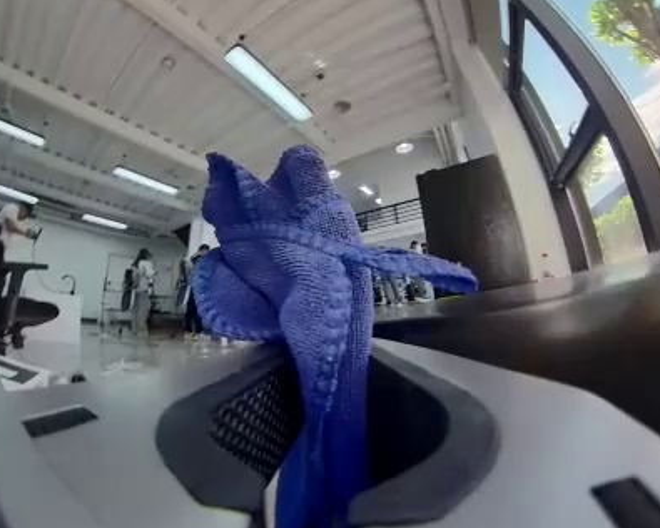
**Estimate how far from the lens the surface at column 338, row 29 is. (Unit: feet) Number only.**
5.7

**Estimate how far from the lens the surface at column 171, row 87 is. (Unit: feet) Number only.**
7.1

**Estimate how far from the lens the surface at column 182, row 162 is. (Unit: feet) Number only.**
11.2

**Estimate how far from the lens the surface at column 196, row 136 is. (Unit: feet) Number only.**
10.2

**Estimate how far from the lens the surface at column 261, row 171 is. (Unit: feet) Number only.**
14.0

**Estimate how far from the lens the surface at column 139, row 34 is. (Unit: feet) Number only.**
4.6

